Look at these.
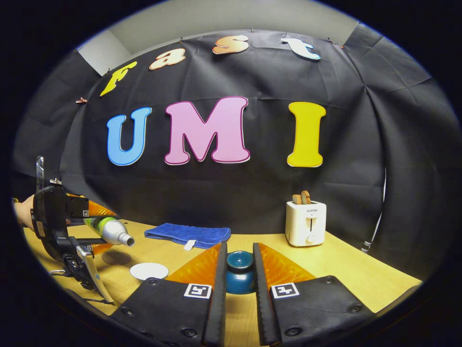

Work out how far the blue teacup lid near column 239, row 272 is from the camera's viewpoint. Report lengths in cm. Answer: 9.3 cm, roughly.
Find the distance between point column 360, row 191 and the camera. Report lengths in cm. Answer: Approximately 42.8 cm.
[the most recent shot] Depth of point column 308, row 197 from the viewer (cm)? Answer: Point column 308, row 197 sits about 50.5 cm away.
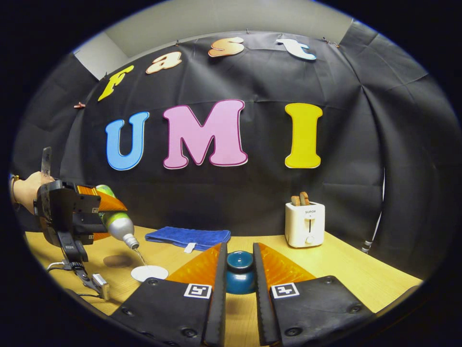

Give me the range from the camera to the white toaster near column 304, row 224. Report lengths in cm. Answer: Depth: 41.0 cm.
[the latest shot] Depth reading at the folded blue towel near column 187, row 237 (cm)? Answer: Roughly 57.7 cm from the viewpoint.
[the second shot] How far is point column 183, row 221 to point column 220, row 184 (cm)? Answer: Around 26.9 cm.
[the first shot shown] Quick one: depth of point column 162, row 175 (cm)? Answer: Close to 65.7 cm.
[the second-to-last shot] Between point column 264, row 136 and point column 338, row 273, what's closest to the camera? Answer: Point column 338, row 273, it seems.
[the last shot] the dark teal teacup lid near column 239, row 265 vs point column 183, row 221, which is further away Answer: I think point column 183, row 221.
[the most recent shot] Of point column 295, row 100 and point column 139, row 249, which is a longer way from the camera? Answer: Point column 295, row 100, by depth.
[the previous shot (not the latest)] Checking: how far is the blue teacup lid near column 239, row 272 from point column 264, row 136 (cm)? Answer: Approximately 56.7 cm.
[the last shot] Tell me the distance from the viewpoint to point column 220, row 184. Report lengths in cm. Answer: Roughly 64.0 cm.
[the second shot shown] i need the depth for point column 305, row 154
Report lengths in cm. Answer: About 54.9 cm.
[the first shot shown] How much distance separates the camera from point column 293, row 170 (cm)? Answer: It's 57.9 cm away.
